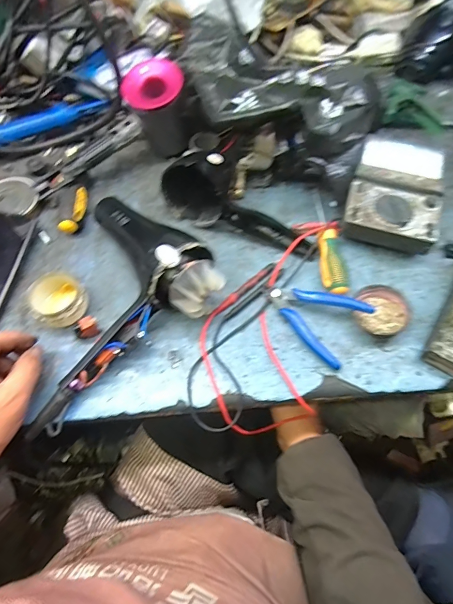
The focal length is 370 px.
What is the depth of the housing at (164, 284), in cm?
40.8
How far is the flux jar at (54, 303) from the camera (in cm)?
42.8
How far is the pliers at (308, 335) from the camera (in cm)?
42.6
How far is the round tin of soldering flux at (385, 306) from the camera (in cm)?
42.1
